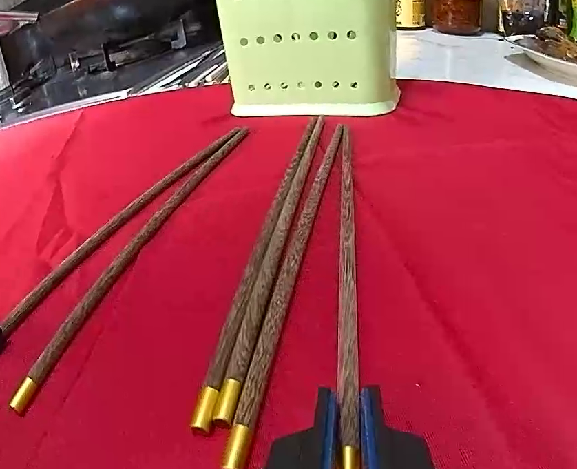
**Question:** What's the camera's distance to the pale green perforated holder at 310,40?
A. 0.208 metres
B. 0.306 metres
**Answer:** B. 0.306 metres

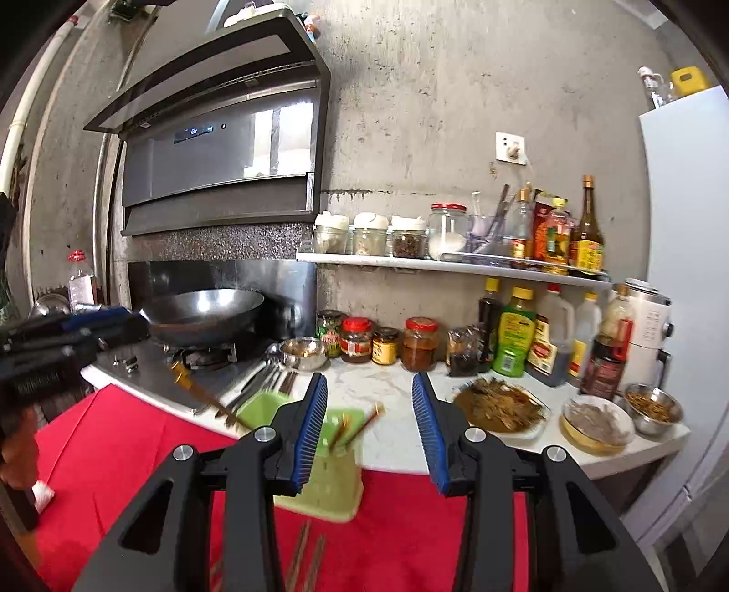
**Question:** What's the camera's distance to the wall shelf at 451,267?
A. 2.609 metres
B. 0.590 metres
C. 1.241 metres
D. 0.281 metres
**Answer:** B. 0.590 metres

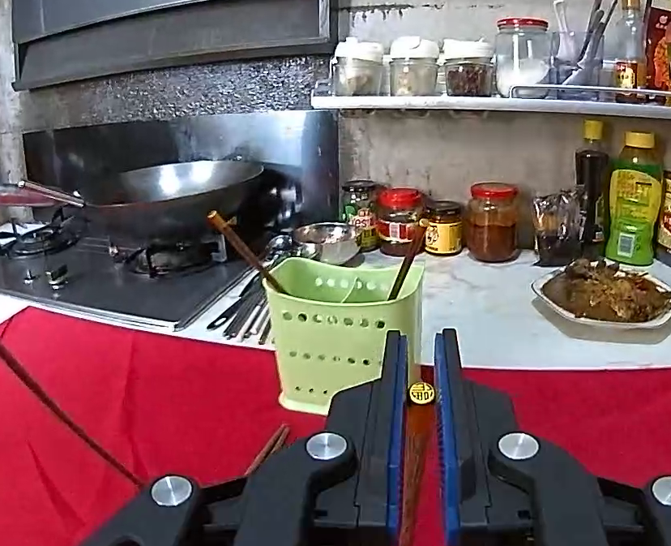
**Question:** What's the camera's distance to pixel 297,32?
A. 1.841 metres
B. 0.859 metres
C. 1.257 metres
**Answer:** B. 0.859 metres

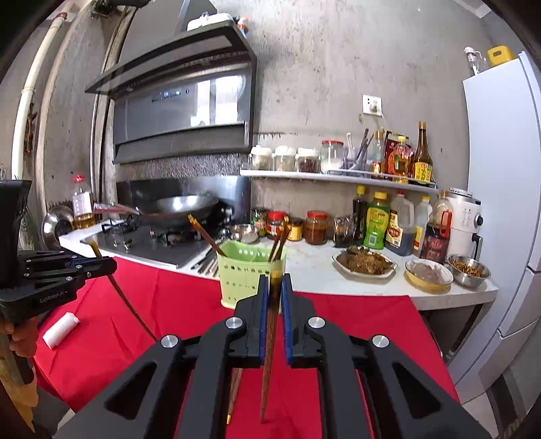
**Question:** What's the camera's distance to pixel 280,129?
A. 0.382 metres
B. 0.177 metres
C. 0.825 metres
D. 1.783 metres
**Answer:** C. 0.825 metres

